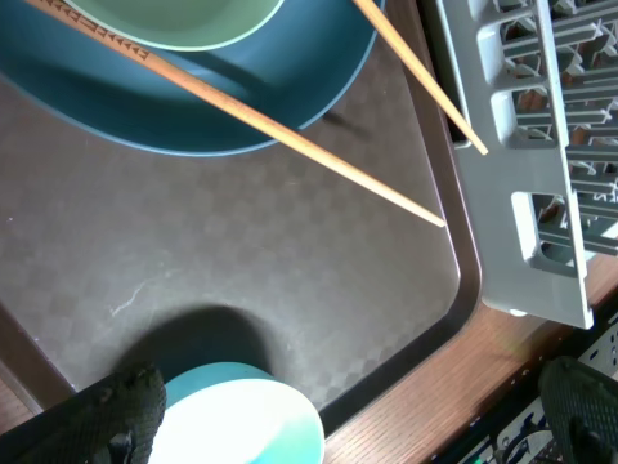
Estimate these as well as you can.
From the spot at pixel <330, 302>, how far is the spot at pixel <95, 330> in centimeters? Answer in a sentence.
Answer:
Measured point to point, the spot at pixel <330, 302> and the spot at pixel <95, 330> are 14.6 cm apart.
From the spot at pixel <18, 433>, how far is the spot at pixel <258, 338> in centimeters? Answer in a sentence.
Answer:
Measured point to point, the spot at pixel <18, 433> and the spot at pixel <258, 338> are 22.2 cm apart.
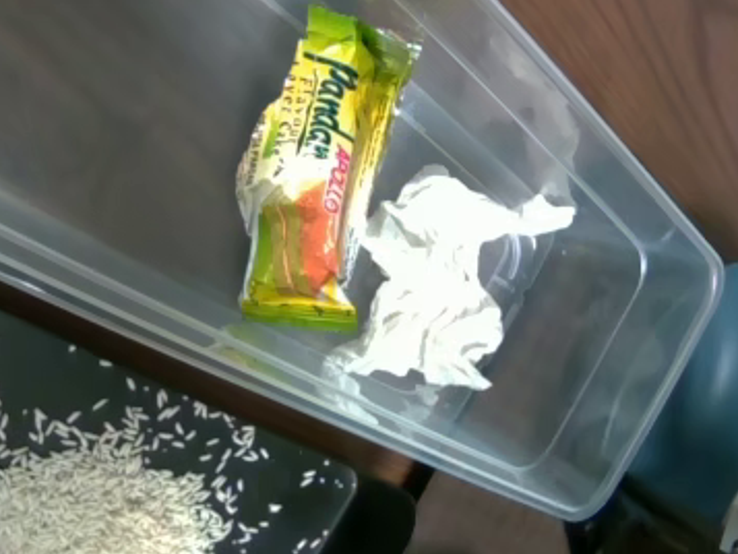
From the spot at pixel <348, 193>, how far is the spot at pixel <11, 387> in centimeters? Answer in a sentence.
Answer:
Measured point to point, the spot at pixel <348, 193> and the spot at pixel <11, 387> are 15.1 cm apart.
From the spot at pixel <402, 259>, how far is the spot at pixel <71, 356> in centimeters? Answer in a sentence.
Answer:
Measured point to point, the spot at pixel <402, 259> and the spot at pixel <71, 356> are 14.4 cm apart.
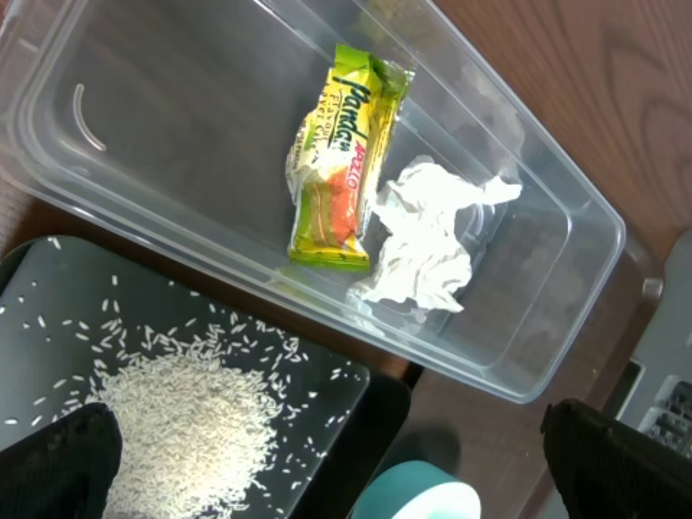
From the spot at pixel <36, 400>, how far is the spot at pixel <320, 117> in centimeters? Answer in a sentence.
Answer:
Measured point to point, the spot at pixel <36, 400> and the spot at pixel <320, 117> are 21.5 cm apart.
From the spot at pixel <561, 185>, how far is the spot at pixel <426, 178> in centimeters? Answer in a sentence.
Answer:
Measured point to point, the spot at pixel <561, 185> and the spot at pixel <426, 178> are 8.1 cm apart.
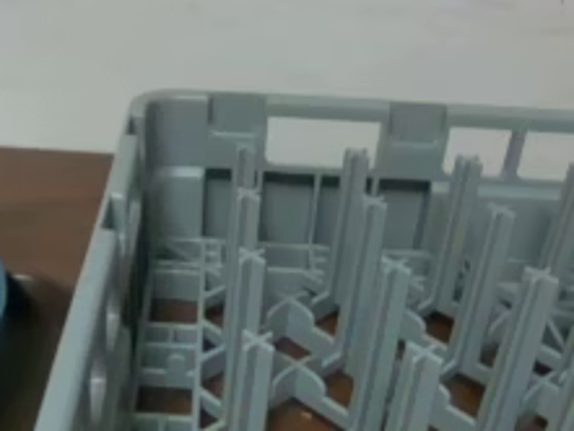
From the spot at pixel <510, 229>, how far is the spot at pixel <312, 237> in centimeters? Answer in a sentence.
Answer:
Measured point to point, the spot at pixel <510, 229> and the spot at pixel <312, 237> are 12.4 cm apart.
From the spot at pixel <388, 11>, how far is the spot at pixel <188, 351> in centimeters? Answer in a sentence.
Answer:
Measured point to point, the spot at pixel <388, 11> and the spot at pixel <188, 351> are 30.6 cm apart.
